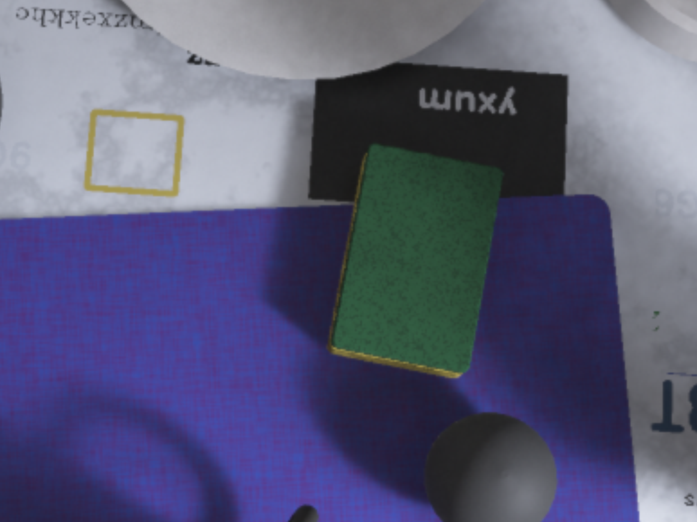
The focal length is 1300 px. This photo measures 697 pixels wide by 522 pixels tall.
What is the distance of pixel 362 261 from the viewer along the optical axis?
1.932ft

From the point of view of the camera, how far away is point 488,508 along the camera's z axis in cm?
54.4

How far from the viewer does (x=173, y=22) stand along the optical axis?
0.62 metres

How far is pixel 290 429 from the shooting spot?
59.4 centimetres

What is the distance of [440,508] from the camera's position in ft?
1.83

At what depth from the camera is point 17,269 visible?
595 mm

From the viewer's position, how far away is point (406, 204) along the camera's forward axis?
59.7 cm

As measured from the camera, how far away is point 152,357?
0.59m
